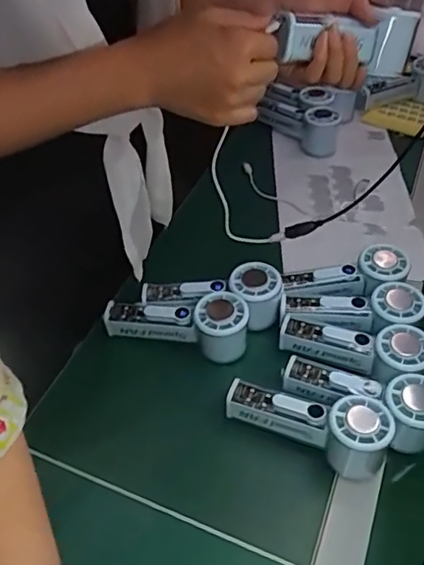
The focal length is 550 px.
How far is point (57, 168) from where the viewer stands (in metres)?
0.47

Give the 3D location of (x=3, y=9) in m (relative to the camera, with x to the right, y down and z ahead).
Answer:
(-0.141, -0.186, 0.376)

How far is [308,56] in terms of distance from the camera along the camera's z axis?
0.49 metres

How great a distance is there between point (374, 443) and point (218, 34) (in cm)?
35.1

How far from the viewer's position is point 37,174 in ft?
1.52

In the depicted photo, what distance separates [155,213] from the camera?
62.3 cm

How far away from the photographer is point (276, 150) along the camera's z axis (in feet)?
2.92

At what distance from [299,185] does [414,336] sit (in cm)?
34.7

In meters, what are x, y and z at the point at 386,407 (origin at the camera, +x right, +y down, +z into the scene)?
(0.158, 0.114, 0.493)

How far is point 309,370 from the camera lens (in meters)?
0.55

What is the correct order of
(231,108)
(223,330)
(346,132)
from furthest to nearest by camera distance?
1. (346,132)
2. (223,330)
3. (231,108)

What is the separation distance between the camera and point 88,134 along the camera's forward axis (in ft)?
1.52

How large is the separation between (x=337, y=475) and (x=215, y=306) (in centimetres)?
20.4

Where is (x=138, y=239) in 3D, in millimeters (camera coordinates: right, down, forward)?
(-82, -48, 612)

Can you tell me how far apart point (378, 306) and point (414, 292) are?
0.04 meters

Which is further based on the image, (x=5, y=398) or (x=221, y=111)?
(x=221, y=111)

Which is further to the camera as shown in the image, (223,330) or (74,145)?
(223,330)

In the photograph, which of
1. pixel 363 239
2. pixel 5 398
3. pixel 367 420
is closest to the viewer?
pixel 5 398

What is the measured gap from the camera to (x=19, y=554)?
31.8 cm

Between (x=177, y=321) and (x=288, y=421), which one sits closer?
(x=288, y=421)

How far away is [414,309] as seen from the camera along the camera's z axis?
0.57 metres

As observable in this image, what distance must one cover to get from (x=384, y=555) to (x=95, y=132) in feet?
1.93

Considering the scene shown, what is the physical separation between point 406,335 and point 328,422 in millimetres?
134
